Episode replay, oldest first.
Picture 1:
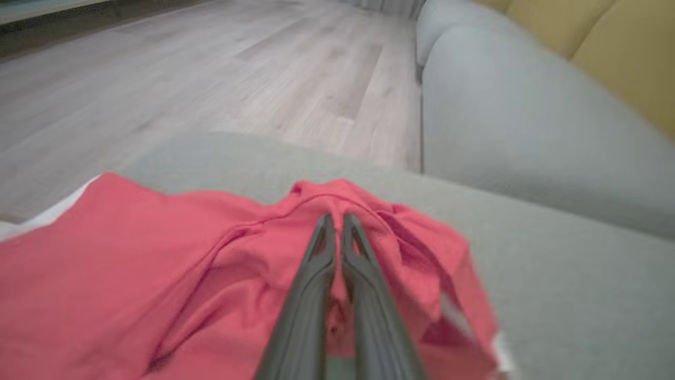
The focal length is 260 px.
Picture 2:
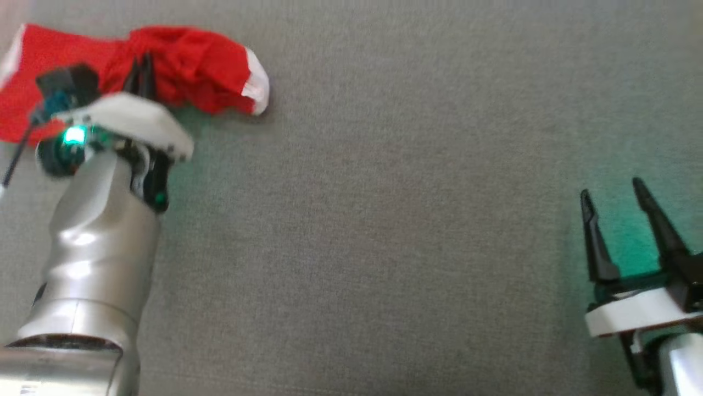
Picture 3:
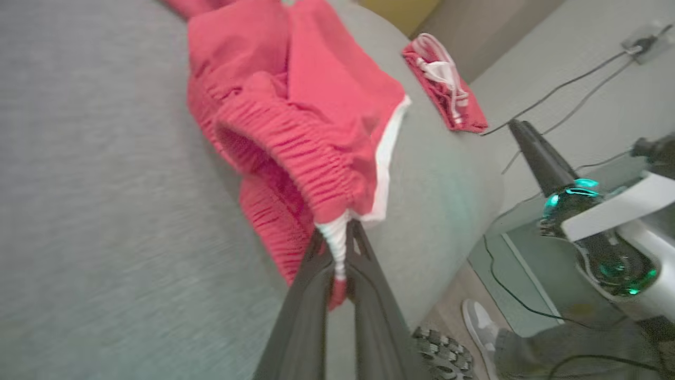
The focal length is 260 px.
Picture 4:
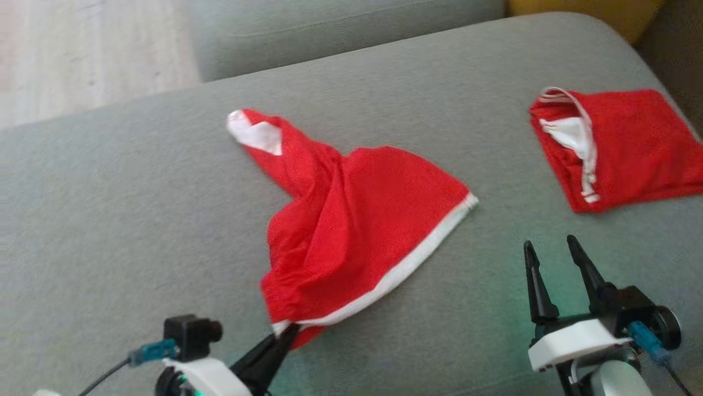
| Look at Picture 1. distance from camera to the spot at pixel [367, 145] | 99.1 cm |
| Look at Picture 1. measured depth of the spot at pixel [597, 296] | 20.0 cm |
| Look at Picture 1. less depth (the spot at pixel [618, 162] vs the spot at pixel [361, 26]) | the spot at pixel [618, 162] |
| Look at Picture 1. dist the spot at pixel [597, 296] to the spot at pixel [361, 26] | 258.8 cm |
